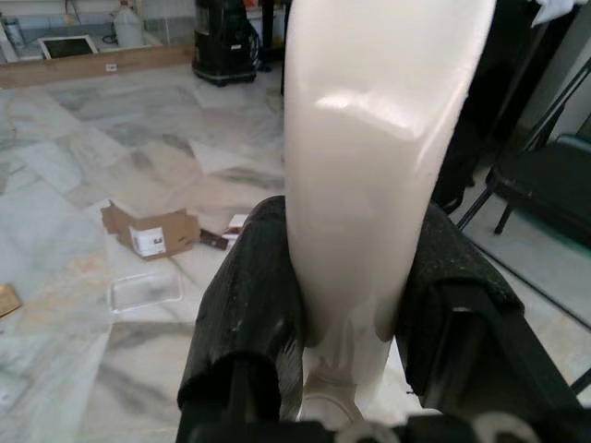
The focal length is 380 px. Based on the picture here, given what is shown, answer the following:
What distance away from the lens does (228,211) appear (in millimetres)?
1225

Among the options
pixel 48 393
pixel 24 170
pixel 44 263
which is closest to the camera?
pixel 48 393

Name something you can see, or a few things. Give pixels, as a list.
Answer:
- cream dustpan handle (379, 121)

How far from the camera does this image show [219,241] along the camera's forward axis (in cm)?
107.5

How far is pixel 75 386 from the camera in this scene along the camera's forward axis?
78.5 centimetres

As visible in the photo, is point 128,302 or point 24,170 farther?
point 24,170

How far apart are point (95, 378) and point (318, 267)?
3.015 feet

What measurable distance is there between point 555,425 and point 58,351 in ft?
3.218

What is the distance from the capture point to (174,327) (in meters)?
0.898

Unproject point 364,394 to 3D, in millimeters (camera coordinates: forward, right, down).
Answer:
(82, 15, 39)

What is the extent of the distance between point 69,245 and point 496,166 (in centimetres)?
114.5

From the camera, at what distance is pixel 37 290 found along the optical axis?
935 millimetres

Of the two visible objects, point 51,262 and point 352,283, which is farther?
point 51,262

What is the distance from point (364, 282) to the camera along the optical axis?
0.199ft

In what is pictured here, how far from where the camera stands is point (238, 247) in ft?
0.219

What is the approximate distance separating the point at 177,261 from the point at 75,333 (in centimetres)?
29.5

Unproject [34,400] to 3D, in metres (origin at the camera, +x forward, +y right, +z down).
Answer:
(0.760, -0.528, 0.372)

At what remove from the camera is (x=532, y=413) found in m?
0.069
